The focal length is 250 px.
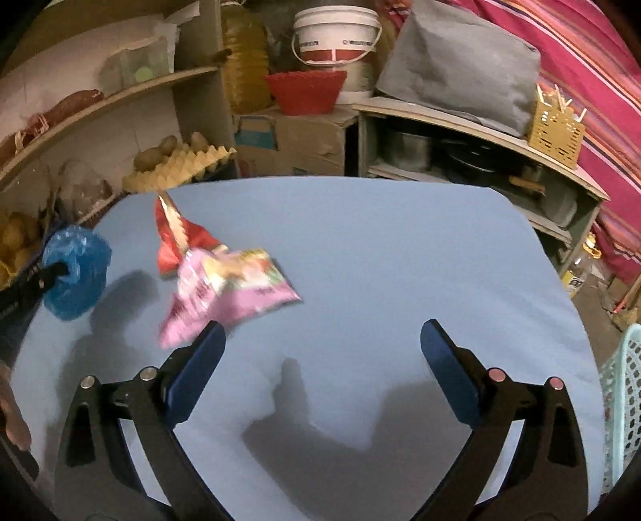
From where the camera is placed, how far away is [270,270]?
0.657 ft

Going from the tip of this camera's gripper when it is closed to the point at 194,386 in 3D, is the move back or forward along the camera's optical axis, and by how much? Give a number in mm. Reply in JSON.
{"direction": "back", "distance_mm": 58}

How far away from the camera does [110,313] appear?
18.8 cm

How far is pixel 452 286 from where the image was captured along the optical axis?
203mm

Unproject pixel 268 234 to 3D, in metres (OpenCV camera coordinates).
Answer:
(-0.056, -0.023, 0.265)

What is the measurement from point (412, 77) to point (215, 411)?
878mm

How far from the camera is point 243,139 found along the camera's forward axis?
2.112ft

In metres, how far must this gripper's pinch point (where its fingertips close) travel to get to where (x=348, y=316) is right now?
0.07

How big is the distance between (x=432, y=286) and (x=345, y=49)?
0.78 meters

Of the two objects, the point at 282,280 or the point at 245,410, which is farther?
the point at 282,280

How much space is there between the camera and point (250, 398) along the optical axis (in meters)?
0.14

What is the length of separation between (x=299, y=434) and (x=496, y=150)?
824mm

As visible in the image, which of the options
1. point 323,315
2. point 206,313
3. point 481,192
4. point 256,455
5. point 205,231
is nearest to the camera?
point 256,455

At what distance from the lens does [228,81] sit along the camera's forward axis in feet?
1.75

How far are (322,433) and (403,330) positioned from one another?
0.10 m

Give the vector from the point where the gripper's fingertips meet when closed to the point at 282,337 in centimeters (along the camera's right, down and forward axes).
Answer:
(-2.9, 2.5, 4.9)

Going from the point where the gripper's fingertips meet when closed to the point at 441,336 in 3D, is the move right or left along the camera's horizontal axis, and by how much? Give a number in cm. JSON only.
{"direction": "right", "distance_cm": 4.7}

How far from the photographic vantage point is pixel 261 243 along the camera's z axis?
256 millimetres

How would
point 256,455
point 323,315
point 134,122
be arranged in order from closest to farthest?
point 256,455, point 323,315, point 134,122

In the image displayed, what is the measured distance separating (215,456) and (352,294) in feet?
0.55

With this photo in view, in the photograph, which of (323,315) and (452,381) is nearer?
(452,381)

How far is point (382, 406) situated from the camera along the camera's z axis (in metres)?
0.14

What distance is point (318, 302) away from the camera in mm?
201

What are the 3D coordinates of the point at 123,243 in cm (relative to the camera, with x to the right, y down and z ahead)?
(-28.2, -1.7, 27.2)

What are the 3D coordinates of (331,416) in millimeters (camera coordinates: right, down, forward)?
(7, 102, 134)

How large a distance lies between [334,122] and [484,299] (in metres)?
0.49
